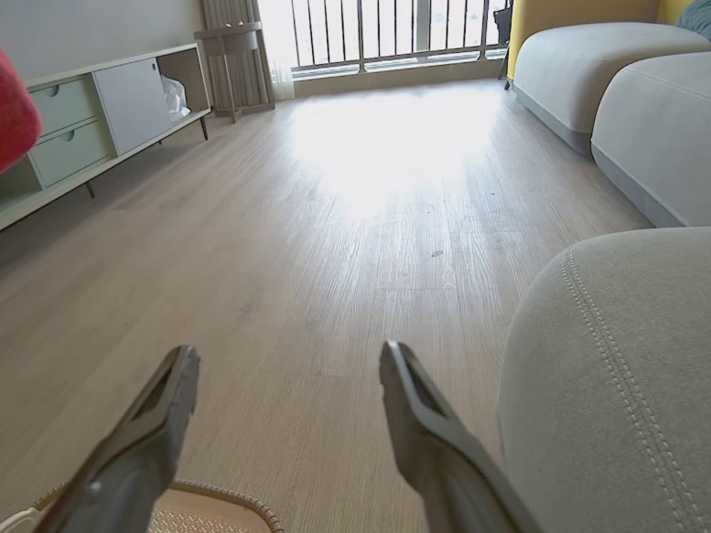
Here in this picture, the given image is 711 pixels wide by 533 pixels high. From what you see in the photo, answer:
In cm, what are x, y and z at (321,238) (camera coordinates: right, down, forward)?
(-9.9, -8.0, 131.1)

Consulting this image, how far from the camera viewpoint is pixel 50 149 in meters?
1.380

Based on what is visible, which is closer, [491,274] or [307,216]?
[491,274]

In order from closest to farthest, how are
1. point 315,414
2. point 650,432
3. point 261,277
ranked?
point 650,432 → point 315,414 → point 261,277

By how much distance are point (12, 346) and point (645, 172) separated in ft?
5.093

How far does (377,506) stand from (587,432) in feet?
1.166

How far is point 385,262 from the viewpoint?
116.0cm

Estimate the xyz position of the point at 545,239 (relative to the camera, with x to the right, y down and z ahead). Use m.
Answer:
(0.465, -0.066, 1.212)

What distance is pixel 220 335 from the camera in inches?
36.87

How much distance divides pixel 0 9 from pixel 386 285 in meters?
1.746

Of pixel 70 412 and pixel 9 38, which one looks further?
pixel 9 38

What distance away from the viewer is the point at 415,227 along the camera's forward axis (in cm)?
132.9

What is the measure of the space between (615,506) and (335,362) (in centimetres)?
59.4

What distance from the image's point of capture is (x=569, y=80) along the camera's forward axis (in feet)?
5.547

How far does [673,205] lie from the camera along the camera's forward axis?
1063 millimetres

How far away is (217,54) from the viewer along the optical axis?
284.4 centimetres

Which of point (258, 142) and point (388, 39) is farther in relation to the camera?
point (388, 39)

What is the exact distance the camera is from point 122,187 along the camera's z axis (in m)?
1.934

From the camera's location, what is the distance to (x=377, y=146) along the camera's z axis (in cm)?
207.5

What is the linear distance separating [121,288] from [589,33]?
1.911 meters

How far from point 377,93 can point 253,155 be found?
1.304 meters

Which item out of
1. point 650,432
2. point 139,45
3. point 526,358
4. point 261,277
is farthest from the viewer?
point 139,45

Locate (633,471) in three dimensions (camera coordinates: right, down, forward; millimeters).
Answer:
(160, 119, 283)
